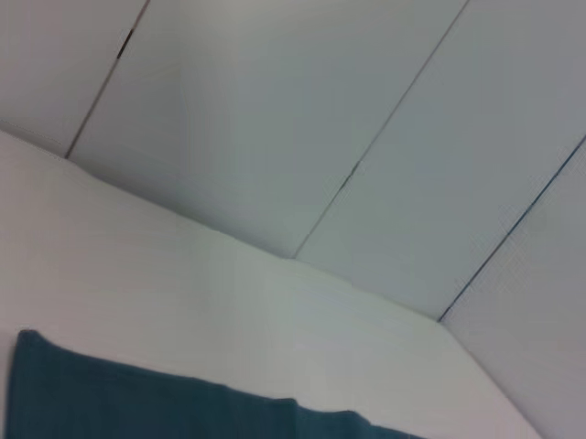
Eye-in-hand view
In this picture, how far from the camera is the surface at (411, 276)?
Close to 105.5 centimetres.
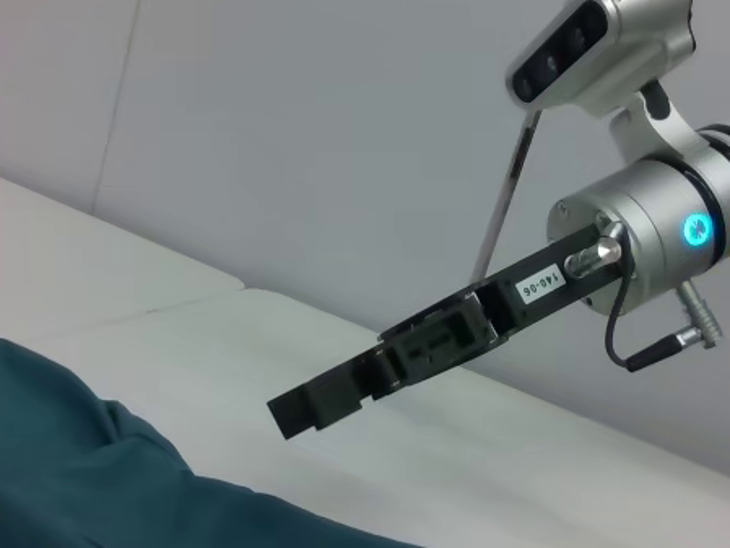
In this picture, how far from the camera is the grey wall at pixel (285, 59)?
Close to 87.6 centimetres.
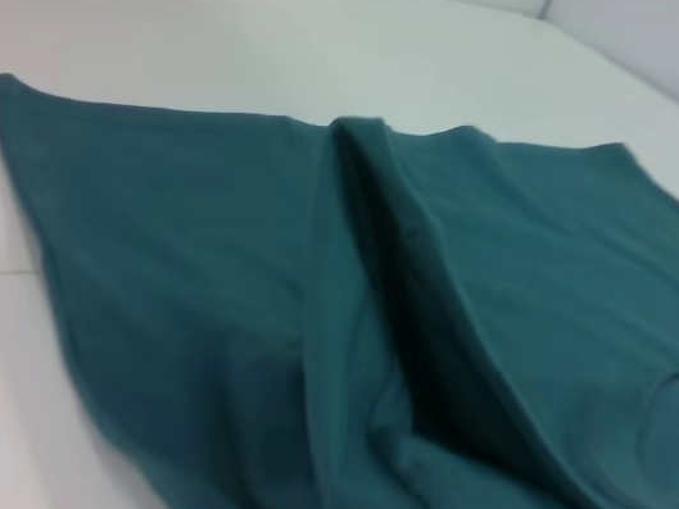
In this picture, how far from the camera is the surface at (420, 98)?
Close to 68.0 centimetres.
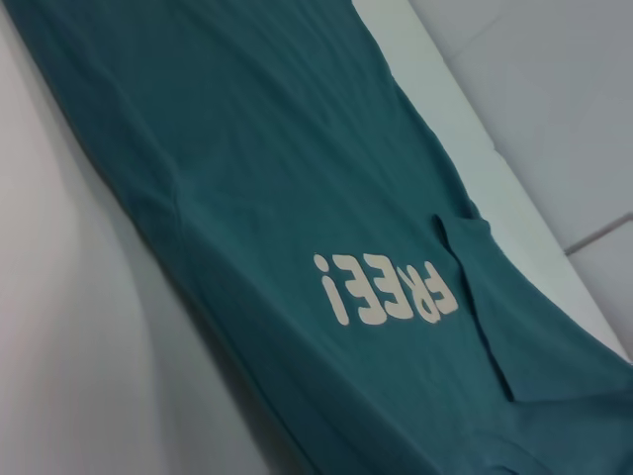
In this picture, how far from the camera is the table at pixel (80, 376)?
Close to 22.9 centimetres.
